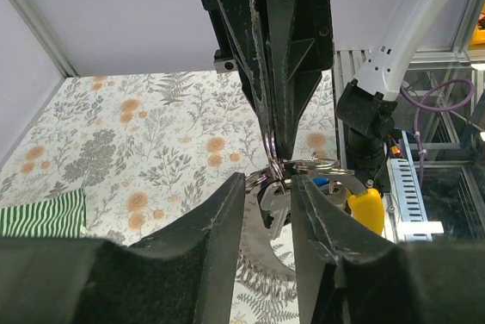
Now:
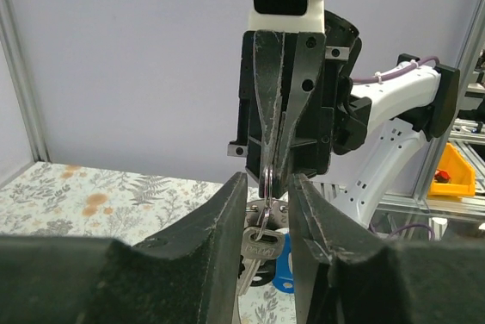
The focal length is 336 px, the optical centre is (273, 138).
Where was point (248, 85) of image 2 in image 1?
moved
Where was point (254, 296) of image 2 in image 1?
hidden
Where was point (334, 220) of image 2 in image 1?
on the gripper
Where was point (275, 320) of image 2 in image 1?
hidden
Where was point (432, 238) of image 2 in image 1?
[474, 93]
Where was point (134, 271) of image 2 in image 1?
on the gripper
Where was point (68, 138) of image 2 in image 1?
[85, 49]
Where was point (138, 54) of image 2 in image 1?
out of view
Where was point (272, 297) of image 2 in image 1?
hidden
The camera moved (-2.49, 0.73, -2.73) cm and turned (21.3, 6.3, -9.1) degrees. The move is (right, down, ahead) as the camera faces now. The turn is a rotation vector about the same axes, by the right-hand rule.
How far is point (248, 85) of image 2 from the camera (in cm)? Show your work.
Match in image 1: it moved, so can't triangulate
Depth ≈ 24.5 cm
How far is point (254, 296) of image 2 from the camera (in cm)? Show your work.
Match in image 1: hidden, so can't triangulate
Depth ≈ 57.8 cm
